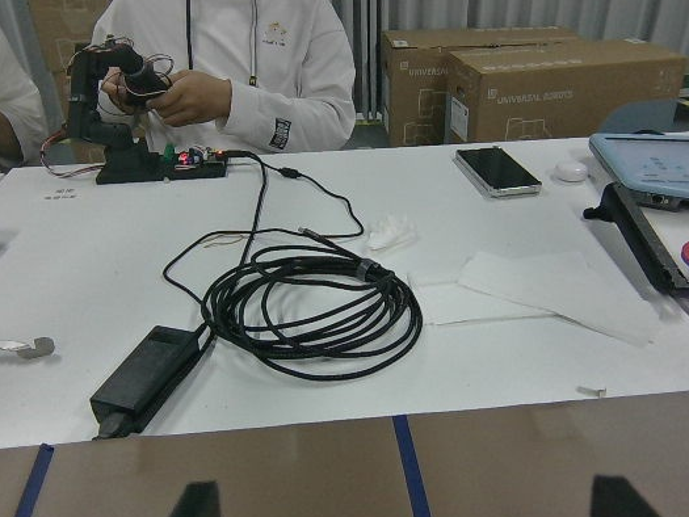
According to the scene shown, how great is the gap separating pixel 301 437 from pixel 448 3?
118.93 inches

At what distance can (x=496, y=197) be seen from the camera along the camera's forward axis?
875 mm

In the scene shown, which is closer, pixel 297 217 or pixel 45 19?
pixel 297 217

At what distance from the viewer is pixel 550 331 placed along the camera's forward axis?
2.025 feet

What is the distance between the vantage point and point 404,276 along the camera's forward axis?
709mm

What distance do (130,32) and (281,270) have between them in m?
0.80

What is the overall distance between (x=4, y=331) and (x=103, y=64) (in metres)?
0.53

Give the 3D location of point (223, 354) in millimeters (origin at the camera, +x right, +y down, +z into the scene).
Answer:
(-119, 95, 602)

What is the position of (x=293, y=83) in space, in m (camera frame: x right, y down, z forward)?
(-0.106, -0.362, 1.275)

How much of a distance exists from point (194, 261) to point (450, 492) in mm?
480

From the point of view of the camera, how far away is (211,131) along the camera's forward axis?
1180 millimetres

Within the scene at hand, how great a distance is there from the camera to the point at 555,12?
3.14 metres

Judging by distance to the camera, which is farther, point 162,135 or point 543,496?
point 162,135

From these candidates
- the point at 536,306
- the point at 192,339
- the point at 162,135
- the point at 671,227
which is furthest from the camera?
the point at 162,135

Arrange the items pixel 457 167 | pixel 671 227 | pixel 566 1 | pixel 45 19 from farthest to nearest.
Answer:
1. pixel 566 1
2. pixel 45 19
3. pixel 457 167
4. pixel 671 227

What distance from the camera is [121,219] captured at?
85.5 centimetres

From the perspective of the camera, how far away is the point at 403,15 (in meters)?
3.04

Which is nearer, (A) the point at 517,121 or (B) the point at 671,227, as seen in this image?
(B) the point at 671,227

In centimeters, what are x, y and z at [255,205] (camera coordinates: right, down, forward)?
(-12.8, -7.6, 88.0)

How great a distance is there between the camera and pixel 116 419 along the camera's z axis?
50.4cm

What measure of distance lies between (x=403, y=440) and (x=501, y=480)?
68mm

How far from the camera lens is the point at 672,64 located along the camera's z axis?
2.50 metres

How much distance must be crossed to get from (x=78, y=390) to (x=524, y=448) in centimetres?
40.1
